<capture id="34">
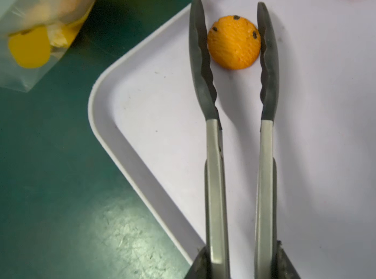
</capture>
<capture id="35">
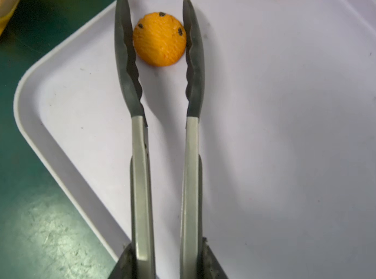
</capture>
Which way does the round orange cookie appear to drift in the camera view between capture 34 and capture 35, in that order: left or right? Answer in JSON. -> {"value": "left"}
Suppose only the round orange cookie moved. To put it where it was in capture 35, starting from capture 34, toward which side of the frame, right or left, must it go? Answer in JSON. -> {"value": "left"}
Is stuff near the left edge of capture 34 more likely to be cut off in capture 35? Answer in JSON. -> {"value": "yes"}
